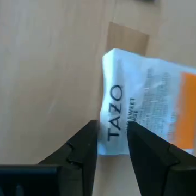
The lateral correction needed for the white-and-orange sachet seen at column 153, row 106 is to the right.
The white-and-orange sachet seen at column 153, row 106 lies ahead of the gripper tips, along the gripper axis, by 0.011 m.
